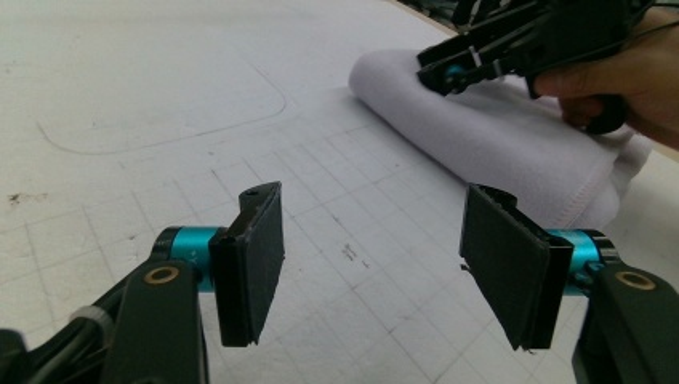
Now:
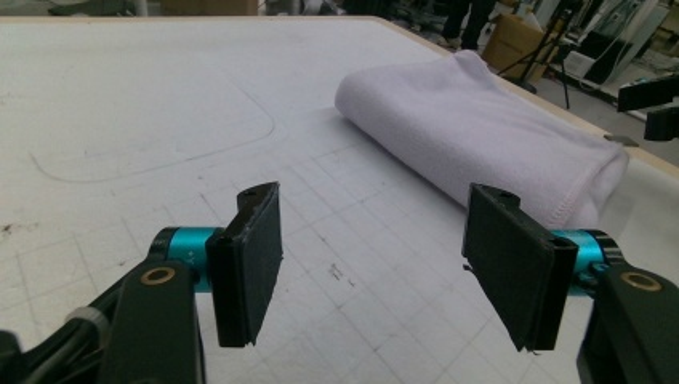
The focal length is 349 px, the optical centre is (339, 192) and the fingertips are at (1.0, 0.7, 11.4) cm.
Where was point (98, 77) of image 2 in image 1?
[106, 48]
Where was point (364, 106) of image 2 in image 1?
[377, 89]
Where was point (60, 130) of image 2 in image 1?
[67, 100]
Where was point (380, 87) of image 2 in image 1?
[393, 71]
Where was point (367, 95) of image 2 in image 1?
[380, 78]
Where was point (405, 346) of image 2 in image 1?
[420, 329]
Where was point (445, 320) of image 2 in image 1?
[461, 305]
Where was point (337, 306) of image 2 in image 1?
[351, 286]
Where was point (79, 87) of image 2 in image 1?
[86, 57]
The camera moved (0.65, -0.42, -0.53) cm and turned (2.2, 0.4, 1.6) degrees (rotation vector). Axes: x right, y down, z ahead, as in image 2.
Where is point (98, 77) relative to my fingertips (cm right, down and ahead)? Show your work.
Same point in image 1: (106, 48)
Lens distortion: small
Without the rotation = (106, 48) rotated by (-2.2, -0.4, -1.6) degrees = (102, 69)
Shift in y = 69 - 77 = -8 px, too small to triangulate
Depth ≈ 25.6 cm
Right of the camera ≈ -17.9 cm
Down from the camera ≈ -8.5 cm
Offset = (right, down, depth) - fingertips = (-17.9, -8.5, 25.6) - (1.0, 0.7, 11.4) = (-18.9, -9.2, 14.2) cm
Would the fingertips close on that exact spot? no
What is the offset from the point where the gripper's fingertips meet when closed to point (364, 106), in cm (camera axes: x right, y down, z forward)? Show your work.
Same point in image 1: (377, 89)
Lens distortion: small
Without the rotation = (377, 89) rotated by (-2.2, -0.4, -1.6) degrees = (371, 103)
Shift in x = 371 - 364 = 7 px, too small to triangulate
Depth ≈ 25.8 cm
Right of the camera = (x - centre x) × depth / focal length = (364 - 339) × 25.8 / 349 = 1.8 cm
Down from the camera = (y - centre y) × depth / focal length = (106 - 192) × 25.8 / 349 = -6.4 cm
Offset = (right, down, depth) - fingertips = (1.8, -6.4, 25.8) - (1.0, 0.7, 11.4) = (0.8, -7.1, 14.4) cm
Would the fingertips close on that exact spot? no
